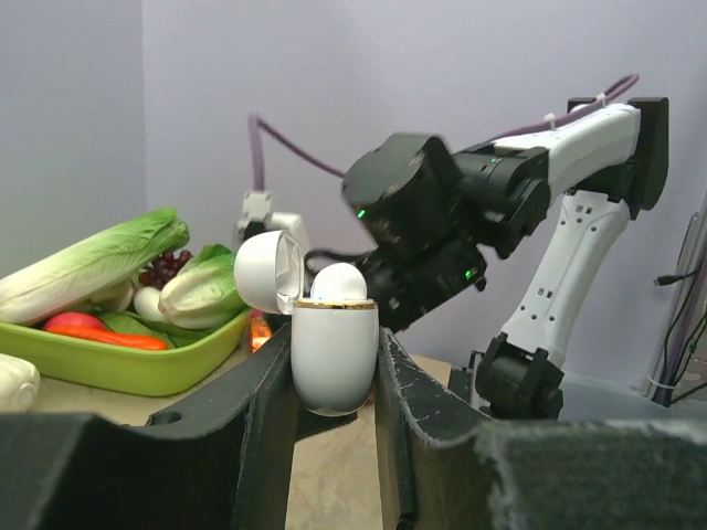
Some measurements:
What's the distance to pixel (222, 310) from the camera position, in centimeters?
It's about 63.4 cm away.

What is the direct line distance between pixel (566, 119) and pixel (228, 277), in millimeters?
484 mm or so.

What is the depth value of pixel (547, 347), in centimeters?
About 45.5 cm.

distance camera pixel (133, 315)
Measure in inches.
Estimated at 25.8 in.

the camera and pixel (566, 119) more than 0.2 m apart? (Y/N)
Y

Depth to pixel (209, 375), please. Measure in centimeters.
The depth is 62.6 cm.

